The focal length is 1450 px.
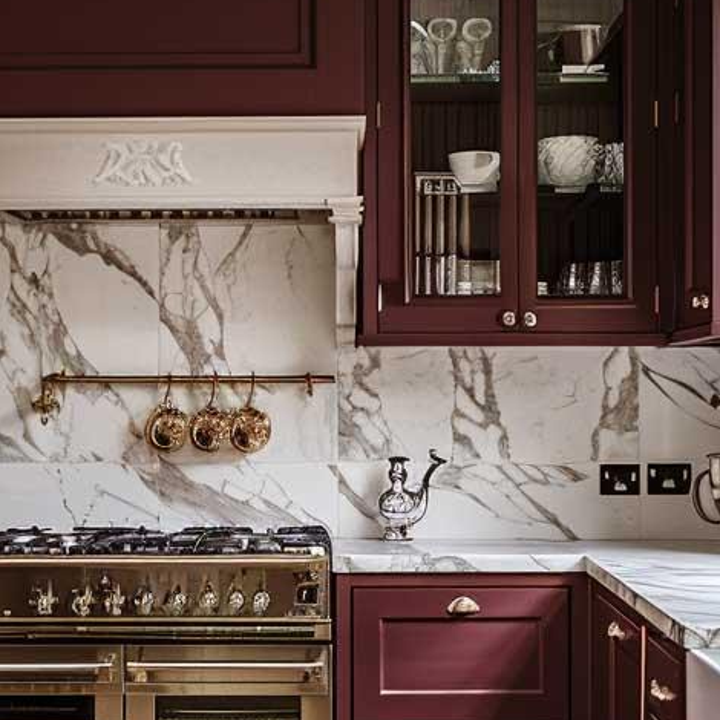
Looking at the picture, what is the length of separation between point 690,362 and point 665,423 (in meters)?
0.18

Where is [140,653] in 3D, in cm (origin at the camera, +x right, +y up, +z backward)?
(-52, -69, -345)

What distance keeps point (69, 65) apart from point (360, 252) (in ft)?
2.68

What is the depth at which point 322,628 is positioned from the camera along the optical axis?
343cm

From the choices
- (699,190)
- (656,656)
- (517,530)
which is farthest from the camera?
(517,530)

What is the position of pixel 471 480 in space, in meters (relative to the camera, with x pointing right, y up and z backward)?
(0.31, -0.33, -3.98)

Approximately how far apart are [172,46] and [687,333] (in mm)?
1403

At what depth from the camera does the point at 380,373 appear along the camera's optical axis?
401 cm

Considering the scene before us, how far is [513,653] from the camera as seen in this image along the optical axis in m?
3.43

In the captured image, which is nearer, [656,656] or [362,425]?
[656,656]

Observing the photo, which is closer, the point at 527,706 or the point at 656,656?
the point at 656,656

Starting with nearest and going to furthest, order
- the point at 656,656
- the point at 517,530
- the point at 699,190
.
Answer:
the point at 656,656 < the point at 699,190 < the point at 517,530

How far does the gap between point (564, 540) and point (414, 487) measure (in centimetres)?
44

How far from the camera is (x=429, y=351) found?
3982 mm

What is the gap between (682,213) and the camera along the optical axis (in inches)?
136

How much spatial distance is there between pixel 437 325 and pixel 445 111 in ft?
1.76

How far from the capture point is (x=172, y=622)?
3450 millimetres

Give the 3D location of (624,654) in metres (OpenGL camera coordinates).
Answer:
(0.55, -0.62, -2.98)

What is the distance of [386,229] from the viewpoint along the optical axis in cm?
365

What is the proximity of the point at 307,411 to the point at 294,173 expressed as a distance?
30.1 inches

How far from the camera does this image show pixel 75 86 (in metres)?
3.56

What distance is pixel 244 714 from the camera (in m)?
3.45
